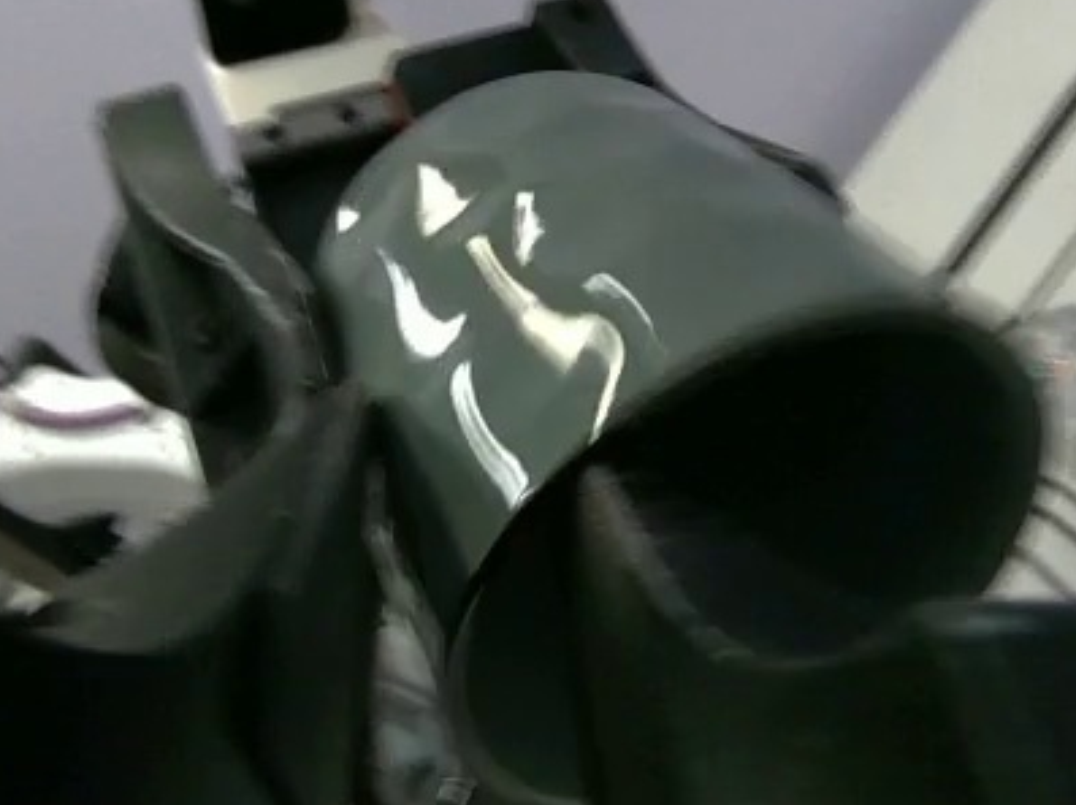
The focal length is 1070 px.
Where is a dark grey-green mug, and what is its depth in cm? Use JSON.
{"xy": [570, 277], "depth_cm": 13.1}
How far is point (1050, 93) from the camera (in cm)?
61.4
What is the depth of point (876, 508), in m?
0.159
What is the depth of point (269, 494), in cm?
10.7
